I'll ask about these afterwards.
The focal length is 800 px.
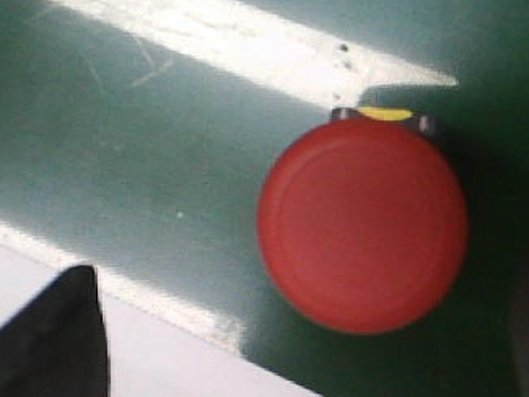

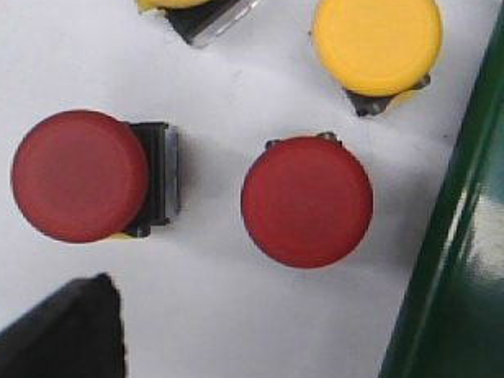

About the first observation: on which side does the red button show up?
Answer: right
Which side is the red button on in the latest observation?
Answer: left
